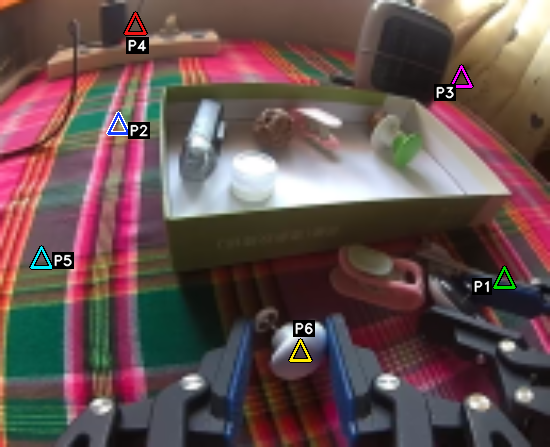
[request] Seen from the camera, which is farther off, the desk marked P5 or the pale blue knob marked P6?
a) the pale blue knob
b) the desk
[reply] b)
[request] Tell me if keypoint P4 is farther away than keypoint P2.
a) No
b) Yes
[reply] b)
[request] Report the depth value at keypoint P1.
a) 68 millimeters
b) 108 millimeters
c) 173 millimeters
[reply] c)
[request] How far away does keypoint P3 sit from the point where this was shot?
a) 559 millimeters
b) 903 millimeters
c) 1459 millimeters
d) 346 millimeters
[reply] a)
